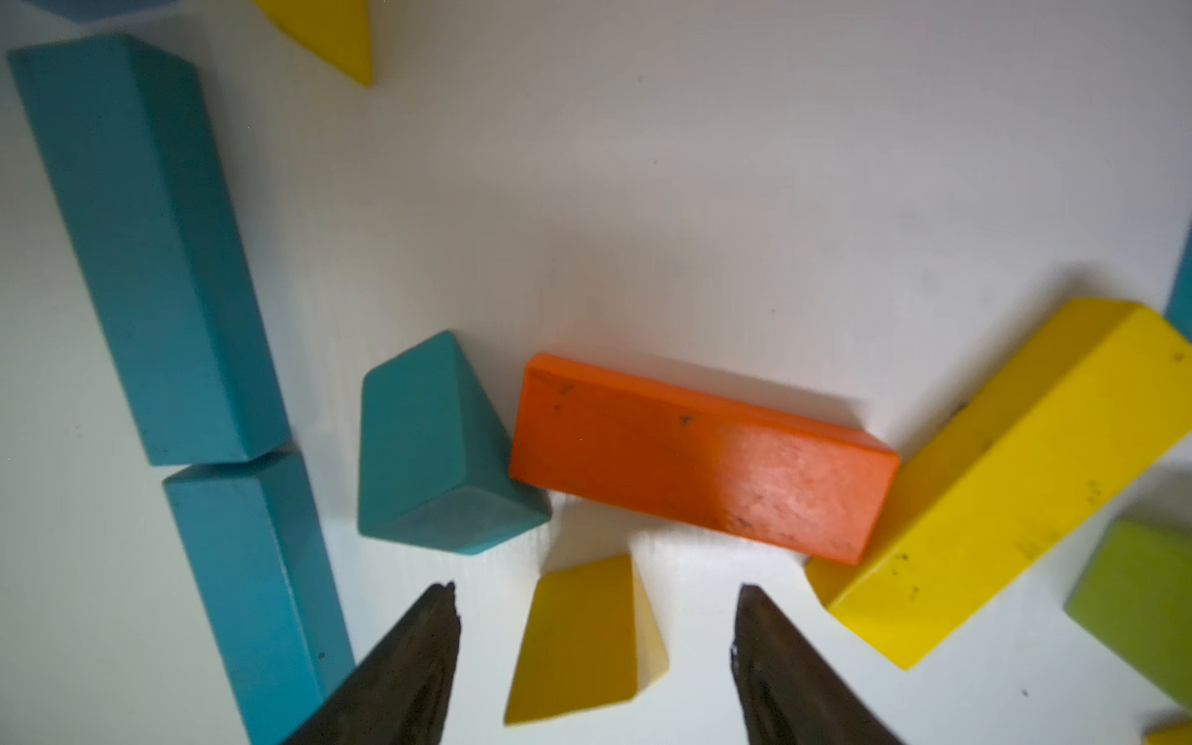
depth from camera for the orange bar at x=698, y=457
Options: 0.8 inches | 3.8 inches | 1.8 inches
3.8 inches
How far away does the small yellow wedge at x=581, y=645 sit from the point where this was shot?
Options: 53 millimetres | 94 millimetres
94 millimetres
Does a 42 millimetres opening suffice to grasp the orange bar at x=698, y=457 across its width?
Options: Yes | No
Yes
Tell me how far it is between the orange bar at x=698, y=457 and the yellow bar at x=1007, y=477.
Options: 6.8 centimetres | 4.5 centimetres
6.8 centimetres
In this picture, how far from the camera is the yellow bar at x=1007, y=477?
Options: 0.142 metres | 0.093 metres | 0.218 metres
0.093 metres
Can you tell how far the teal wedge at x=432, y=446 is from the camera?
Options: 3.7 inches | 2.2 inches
3.7 inches
